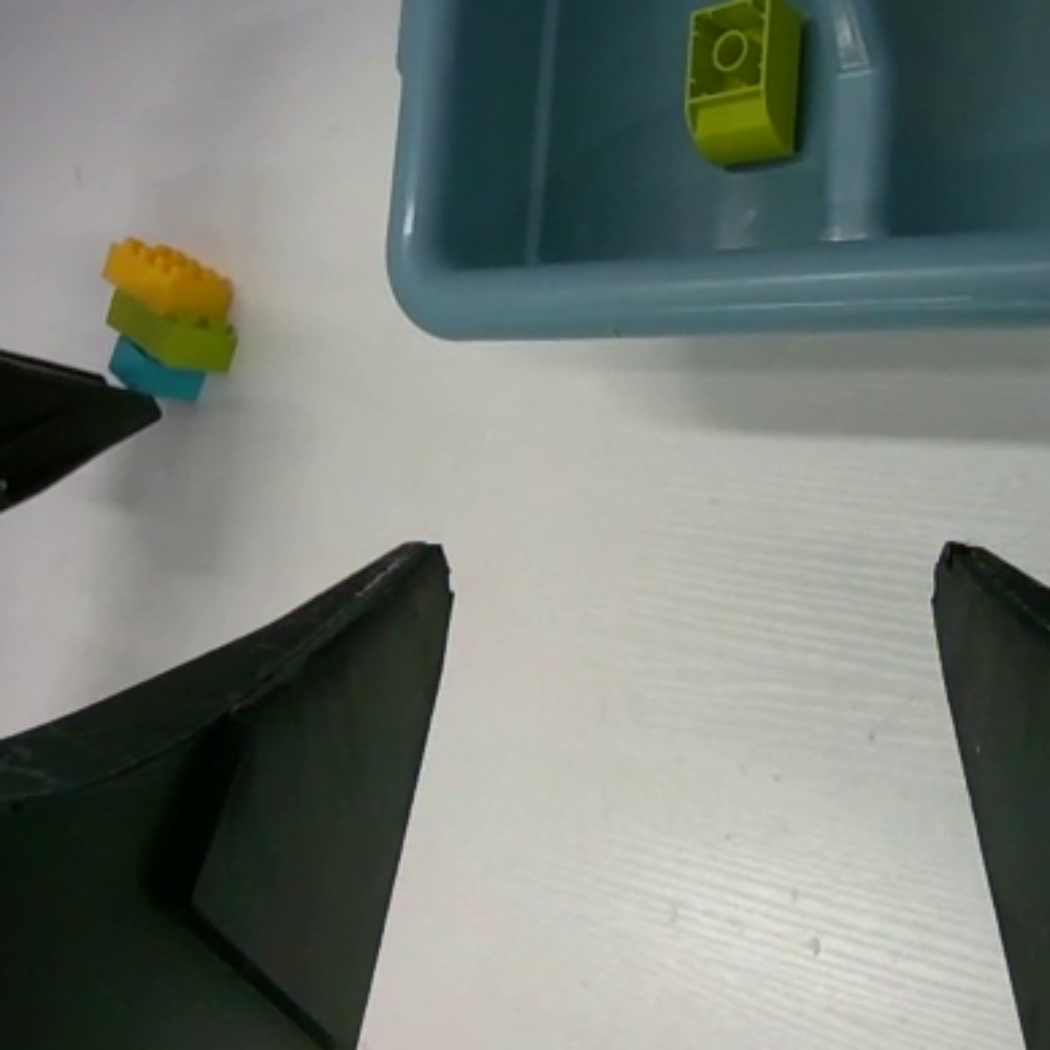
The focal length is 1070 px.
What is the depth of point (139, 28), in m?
0.593
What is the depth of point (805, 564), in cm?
33.7
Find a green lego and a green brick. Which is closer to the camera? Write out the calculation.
Green lego: at (740, 96), depth ≈ 33.4 cm
Green brick: at (188, 342), depth ≈ 50.4 cm
Comparison: 33.4 < 50.4
Closer: green lego
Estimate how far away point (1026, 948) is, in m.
0.108
